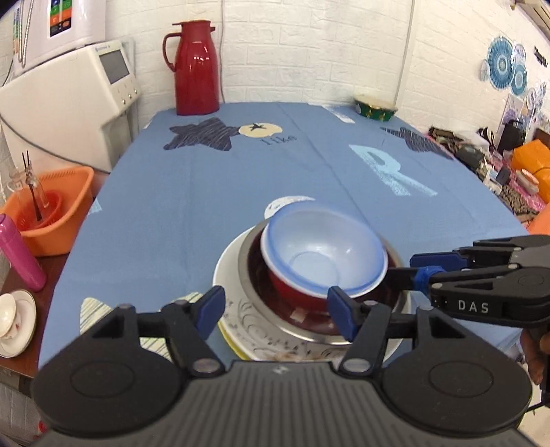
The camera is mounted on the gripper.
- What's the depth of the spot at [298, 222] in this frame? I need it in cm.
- ~23.8 centimetres
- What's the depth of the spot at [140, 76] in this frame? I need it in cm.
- ~63.6 centimetres
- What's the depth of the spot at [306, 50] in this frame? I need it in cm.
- ~71.1 centimetres
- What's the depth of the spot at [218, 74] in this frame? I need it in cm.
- ~71.2 centimetres
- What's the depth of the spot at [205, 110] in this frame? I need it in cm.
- ~67.9 centimetres
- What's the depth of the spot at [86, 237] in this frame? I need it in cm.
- ~28.6 centimetres
